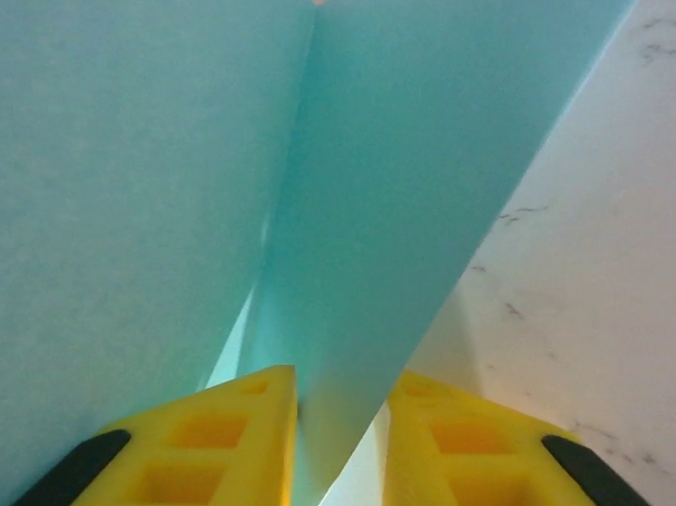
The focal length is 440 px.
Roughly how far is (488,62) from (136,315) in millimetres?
71

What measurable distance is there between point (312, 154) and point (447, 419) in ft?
0.211

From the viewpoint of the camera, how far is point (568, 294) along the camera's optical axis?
0.076m

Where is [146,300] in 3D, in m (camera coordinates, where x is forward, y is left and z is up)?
(0.071, 0.031, -0.008)

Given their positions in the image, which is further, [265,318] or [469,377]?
[265,318]

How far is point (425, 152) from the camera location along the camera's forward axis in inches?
3.13

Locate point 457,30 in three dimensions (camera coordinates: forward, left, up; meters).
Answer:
(0.077, -0.021, 0.039)

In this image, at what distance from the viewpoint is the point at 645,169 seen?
0.228ft

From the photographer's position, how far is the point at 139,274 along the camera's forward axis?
6.7 cm

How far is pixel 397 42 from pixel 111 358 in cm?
7.7

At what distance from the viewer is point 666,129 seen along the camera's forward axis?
68 mm

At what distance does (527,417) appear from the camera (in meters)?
0.069

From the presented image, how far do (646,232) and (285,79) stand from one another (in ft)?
0.256

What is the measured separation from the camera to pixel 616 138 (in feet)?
0.236

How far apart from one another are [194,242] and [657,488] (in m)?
0.086

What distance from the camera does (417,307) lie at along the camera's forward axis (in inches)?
3.12

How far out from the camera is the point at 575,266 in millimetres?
75

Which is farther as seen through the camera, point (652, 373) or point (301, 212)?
point (301, 212)

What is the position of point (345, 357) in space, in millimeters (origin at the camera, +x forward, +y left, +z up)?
(89, -2, -21)

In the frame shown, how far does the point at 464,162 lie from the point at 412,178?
0.010 m

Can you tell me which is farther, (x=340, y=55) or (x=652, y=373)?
(x=340, y=55)
